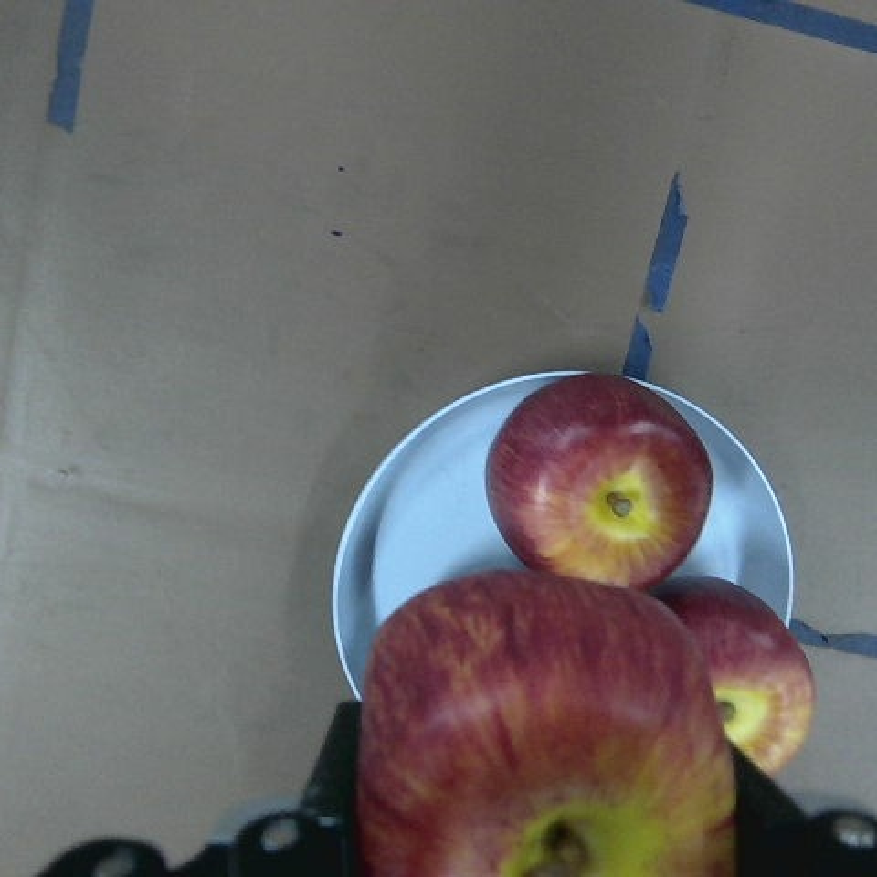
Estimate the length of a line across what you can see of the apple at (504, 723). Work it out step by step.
Real size ≈ 5.3 cm
Edge pixels: (362, 723), (720, 723)
Apparent size = 720 - 362 = 358 px
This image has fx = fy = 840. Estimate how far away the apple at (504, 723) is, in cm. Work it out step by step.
Distance from the camera = focal length · real size / apparent size = 840 · 5.3 / 358 = 12.4 cm
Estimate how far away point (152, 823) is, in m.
0.36
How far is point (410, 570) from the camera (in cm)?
34.4
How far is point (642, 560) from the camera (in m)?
0.28
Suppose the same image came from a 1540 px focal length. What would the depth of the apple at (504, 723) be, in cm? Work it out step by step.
Distance from the camera = focal length · real size / apparent size = 1540 · 5.3 / 358 = 22.8 cm
